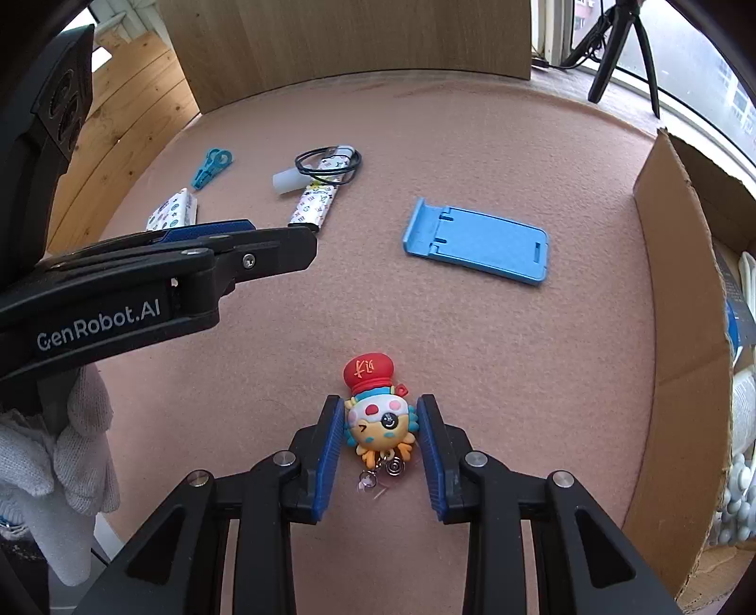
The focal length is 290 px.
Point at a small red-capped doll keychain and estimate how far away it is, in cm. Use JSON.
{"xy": [382, 426], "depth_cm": 10.6}
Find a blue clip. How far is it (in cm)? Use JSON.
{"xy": [219, 159], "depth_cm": 22.9}
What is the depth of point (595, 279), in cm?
12.8
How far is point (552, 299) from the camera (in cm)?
13.0
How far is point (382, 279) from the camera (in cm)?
15.3
